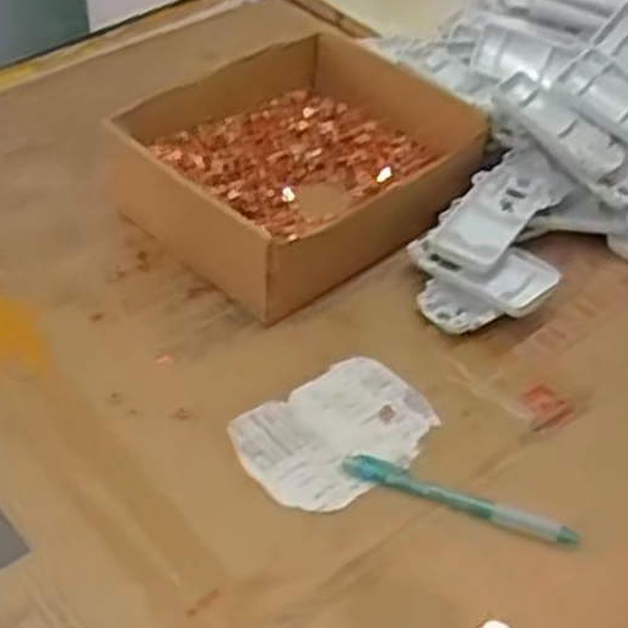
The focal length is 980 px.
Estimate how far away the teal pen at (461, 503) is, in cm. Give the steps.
Opposite edges: (343, 461), (579, 539)
True span parallel to the image plane ~ 13.8 cm
Apparent span = sqrt((579 - 343)**2 + (539 - 461)**2) = 249 px
Distance = focal length * true span / apparent span = 980 * 13.8 / 249 = 54.3 cm
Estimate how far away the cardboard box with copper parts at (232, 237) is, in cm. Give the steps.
Opposite edges: (164, 248), (436, 85)
True span parallel to the image plane ~ 22.6 cm
Apparent span = sqrt((436 - 164)**2 + (248 - 85)**2) = 317 px
Distance = focal length * true span / apparent span = 980 * 22.6 / 317 = 69.9 cm
